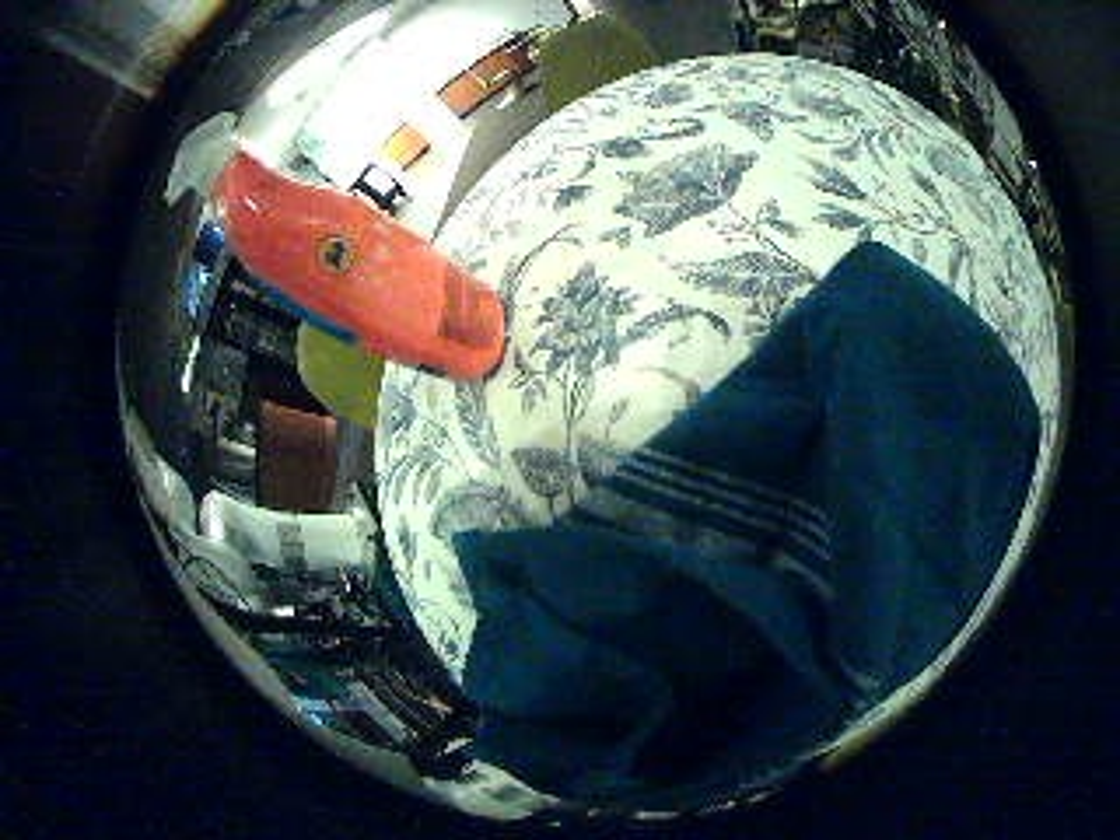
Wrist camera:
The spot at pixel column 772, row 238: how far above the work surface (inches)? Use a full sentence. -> Measured up from the work surface, the spot at pixel column 772, row 238 is at 0.0 inches.
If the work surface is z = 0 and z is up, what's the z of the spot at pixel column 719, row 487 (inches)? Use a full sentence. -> Measured up from the work surface, the spot at pixel column 719, row 487 is at 0.6 inches.
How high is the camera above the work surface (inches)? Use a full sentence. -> The lens's height over the work surface is 5.6 inches.
